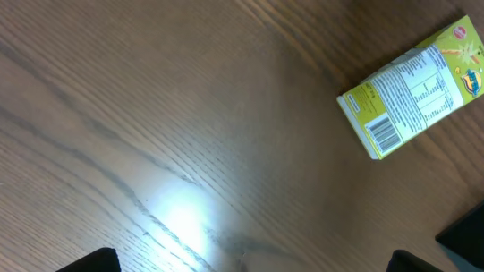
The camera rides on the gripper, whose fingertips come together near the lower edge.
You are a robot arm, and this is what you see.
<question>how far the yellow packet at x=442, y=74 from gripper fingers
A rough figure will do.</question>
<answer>approximately 30 cm</answer>
